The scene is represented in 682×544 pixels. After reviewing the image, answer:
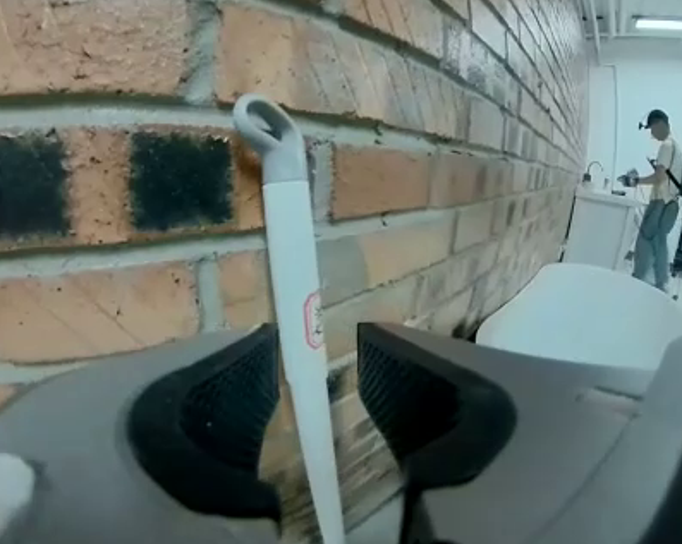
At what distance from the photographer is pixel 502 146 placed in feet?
0.968

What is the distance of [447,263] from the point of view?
0.936ft

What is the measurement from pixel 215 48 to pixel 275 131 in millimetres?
46

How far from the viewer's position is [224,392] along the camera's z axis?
7.3cm

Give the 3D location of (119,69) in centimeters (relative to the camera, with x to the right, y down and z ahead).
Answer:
(-8.4, -7.0, 5.6)

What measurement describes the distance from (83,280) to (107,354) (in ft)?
0.139

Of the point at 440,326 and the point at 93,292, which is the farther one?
the point at 440,326

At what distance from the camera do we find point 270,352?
0.102m

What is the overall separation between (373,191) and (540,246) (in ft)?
2.791

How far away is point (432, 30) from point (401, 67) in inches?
2.28

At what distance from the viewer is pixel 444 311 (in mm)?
331

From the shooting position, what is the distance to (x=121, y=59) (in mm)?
55

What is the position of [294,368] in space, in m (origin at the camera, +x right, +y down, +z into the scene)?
(-0.023, 0.051, 0.138)

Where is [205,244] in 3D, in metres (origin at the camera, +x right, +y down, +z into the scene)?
(-0.063, -0.011, 0.113)

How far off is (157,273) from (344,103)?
0.133m

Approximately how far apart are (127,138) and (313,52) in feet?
0.325

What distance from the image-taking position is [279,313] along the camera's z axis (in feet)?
0.432

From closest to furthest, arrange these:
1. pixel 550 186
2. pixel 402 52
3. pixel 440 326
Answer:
1. pixel 402 52
2. pixel 440 326
3. pixel 550 186

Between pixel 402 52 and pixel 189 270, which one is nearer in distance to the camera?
pixel 189 270

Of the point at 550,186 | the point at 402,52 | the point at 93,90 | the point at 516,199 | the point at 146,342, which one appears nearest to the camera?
the point at 93,90

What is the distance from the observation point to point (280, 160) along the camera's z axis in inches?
4.01

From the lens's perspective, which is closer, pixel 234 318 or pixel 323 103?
pixel 323 103

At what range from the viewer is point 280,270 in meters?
0.128
